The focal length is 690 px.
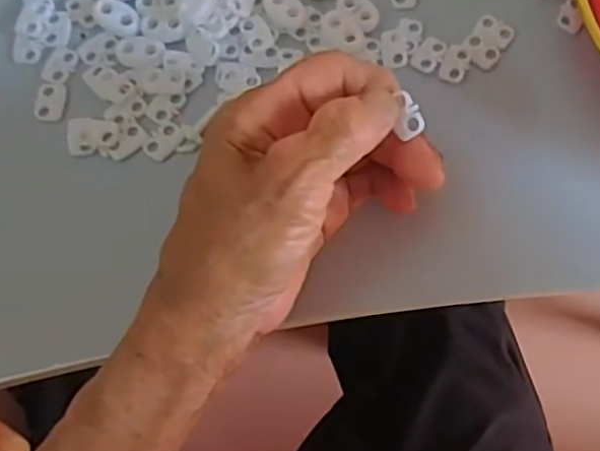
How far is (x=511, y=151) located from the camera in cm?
30.4

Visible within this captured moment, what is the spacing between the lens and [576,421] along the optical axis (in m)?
0.927

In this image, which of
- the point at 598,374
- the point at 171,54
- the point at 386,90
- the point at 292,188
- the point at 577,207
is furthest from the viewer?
the point at 598,374

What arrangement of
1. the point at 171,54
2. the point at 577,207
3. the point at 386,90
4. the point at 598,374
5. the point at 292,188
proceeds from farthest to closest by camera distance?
the point at 598,374, the point at 171,54, the point at 577,207, the point at 386,90, the point at 292,188

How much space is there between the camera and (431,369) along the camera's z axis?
0.427 m

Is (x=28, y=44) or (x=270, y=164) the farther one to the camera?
(x=28, y=44)

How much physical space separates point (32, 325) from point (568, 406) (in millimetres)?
708

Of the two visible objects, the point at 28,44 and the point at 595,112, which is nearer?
the point at 595,112

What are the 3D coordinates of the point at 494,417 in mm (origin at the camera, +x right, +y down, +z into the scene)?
(120, 118, 414)

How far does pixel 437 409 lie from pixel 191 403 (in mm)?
207

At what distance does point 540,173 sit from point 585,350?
0.725 metres

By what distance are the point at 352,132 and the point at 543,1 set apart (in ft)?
0.470

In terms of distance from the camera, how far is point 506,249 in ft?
0.992

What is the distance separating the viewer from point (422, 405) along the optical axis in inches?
16.63

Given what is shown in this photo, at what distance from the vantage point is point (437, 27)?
321 mm

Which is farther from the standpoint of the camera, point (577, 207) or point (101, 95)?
point (101, 95)

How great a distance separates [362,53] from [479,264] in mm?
111

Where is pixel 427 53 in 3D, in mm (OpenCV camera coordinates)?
(60, -80, 318)

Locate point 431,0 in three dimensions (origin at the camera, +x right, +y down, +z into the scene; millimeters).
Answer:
(64, -107, 327)

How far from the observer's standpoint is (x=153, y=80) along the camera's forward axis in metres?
0.327

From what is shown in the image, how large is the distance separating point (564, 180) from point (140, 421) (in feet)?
0.653

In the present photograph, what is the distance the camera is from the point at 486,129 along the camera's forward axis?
308 millimetres

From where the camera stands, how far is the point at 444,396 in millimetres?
422
